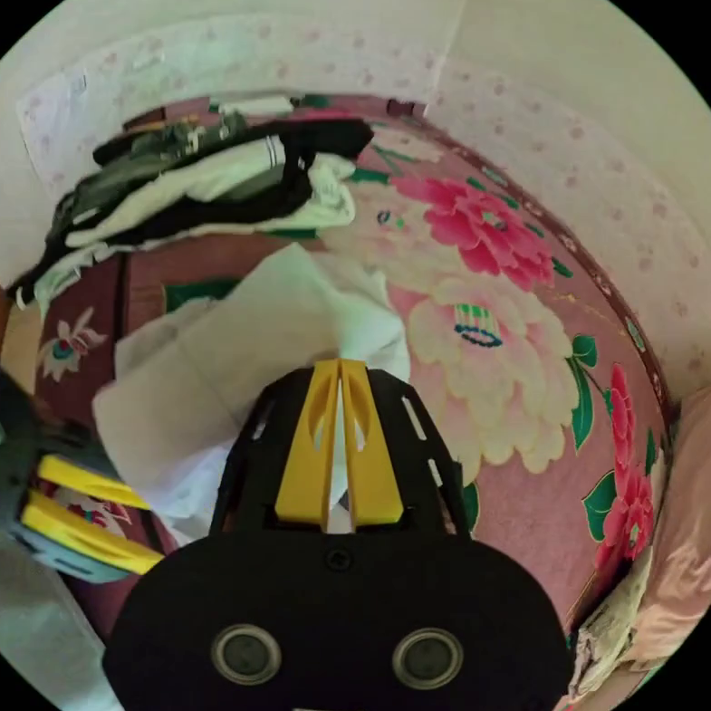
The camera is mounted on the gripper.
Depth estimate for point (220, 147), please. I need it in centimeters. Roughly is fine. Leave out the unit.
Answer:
38
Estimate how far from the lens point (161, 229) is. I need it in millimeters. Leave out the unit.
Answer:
337
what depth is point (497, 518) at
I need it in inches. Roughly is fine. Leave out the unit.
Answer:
11
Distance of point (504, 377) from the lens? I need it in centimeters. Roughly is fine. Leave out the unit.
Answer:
39
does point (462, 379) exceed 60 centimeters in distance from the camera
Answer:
No
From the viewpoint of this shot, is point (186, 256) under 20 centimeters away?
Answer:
No
